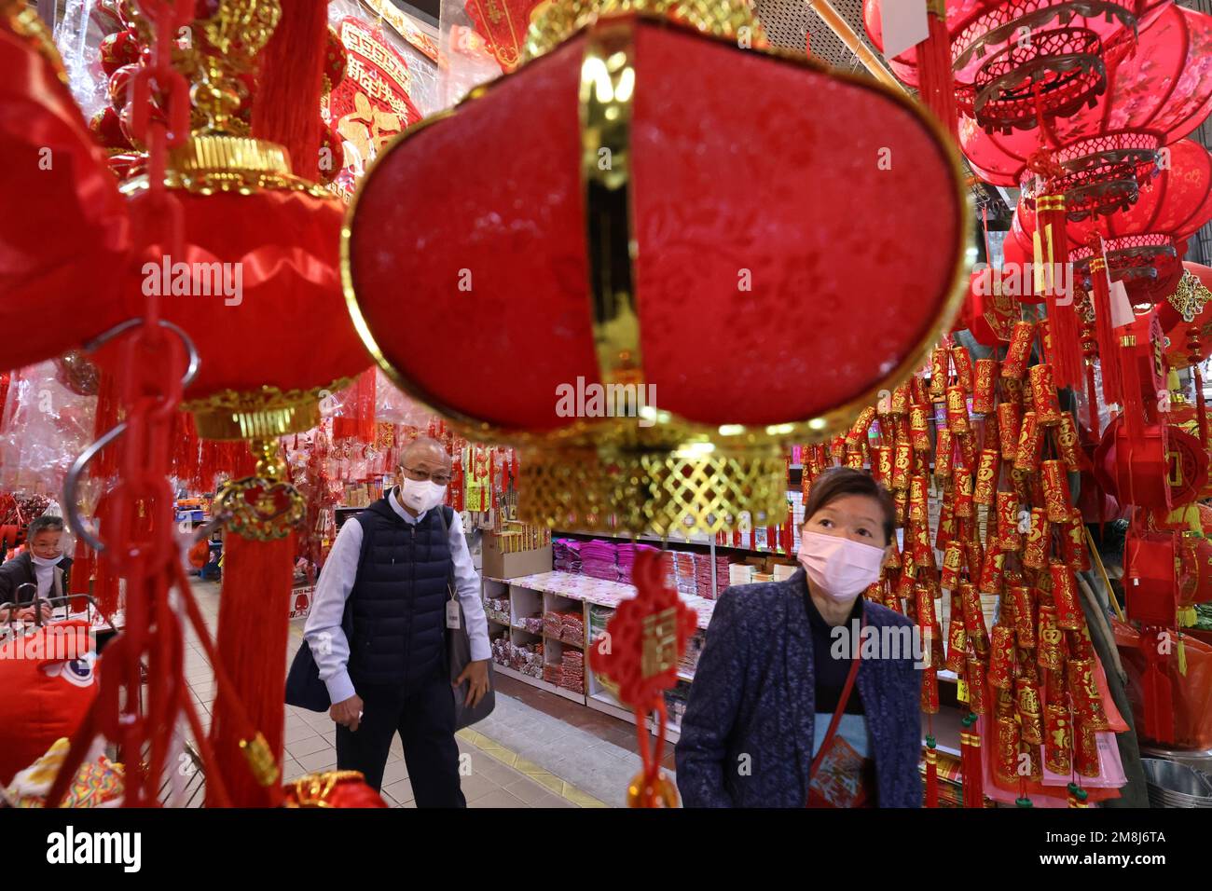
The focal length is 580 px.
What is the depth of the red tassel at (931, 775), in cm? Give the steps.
Endpoints: (930, 734), (932, 807)
True span ~ 25.5 cm
Span in pixels = sqrt((932 - 930)**2 + (807 - 734)**2) = 73 px
Depth = focal length * true span / span in pixels = 580 * 25.5 / 73 = 202.6 cm
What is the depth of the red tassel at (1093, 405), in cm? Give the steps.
Endpoints: (1090, 360), (1095, 442)
True span ~ 29.1 cm
Span in pixels = sqrt((1095 - 1090)**2 + (442 - 360)**2) = 82 px
Depth = focal length * true span / span in pixels = 580 * 29.1 / 82 = 205.8 cm
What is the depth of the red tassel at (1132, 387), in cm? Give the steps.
Endpoints: (1124, 326), (1136, 439)
True span ~ 31.3 cm
Span in pixels = sqrt((1136 - 1124)**2 + (439 - 326)**2) = 114 px
Depth = focal length * true span / span in pixels = 580 * 31.3 / 114 = 159.2 cm
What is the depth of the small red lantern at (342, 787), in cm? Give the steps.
Endpoints: (283, 801), (386, 801)
True span ~ 7.2 cm
Span in pixels = 386 - 283 = 103 px
Depth = focal length * true span / span in pixels = 580 * 7.2 / 103 = 40.5 cm
